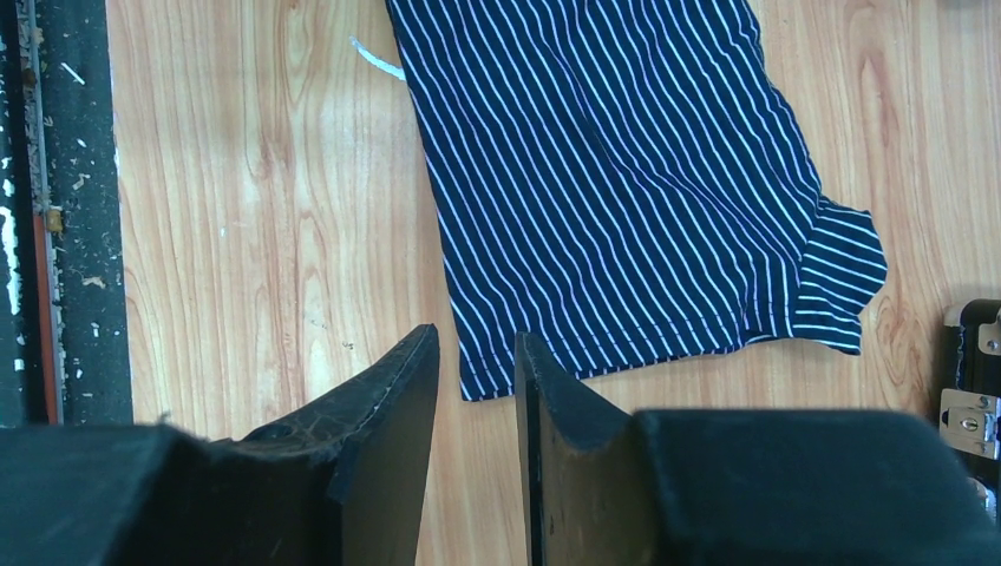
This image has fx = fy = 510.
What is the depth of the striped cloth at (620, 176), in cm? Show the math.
Real size: about 17.5 cm
Endpoints: (435, 200), (808, 153)
Apparent size = sqrt((808 - 435)^2 + (200 - 153)^2) = 376 px
Distance = focal length * real size / apparent size = 510 * 17.5 / 376 = 23.7 cm
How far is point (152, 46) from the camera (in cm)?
20.9
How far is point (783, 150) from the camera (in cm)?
23.5
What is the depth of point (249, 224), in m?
0.21
